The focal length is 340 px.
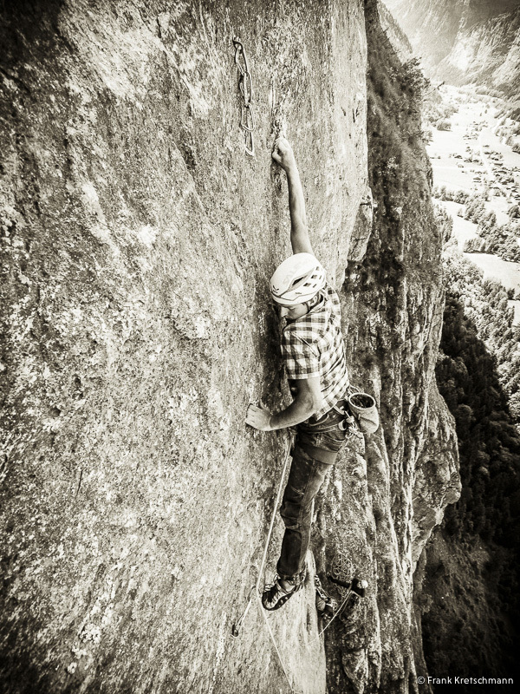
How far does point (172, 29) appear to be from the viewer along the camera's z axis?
7.89 ft

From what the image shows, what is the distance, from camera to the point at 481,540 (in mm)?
38719

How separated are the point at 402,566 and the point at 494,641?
3035cm

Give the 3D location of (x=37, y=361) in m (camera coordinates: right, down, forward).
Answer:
(-1.11, 0.07, 1.70)

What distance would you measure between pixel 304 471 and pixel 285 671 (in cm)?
313

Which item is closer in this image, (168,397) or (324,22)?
(168,397)

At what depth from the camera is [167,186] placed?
249cm

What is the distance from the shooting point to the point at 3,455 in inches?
62.1

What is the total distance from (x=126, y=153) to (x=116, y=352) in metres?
1.24

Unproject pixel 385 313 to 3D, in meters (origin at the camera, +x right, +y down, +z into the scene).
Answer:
(4.69, -1.25, 12.78)

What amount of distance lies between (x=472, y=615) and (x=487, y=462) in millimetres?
16388

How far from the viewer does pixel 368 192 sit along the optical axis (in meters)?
12.1

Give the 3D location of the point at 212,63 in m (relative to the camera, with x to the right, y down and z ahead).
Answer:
(-0.40, -2.40, 2.90)

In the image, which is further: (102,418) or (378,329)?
(378,329)

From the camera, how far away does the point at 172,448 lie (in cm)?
262

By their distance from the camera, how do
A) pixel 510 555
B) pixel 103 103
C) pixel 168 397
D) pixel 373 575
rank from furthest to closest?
1. pixel 510 555
2. pixel 373 575
3. pixel 168 397
4. pixel 103 103

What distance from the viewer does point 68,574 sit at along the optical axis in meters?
1.86

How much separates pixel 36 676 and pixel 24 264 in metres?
2.03

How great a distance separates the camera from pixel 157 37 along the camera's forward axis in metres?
2.30

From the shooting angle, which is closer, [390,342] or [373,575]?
[373,575]

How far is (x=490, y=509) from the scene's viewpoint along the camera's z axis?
40.1m

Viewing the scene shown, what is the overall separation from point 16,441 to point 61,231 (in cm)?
108

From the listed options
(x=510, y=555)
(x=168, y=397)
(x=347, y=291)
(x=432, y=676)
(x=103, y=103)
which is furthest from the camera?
(x=510, y=555)
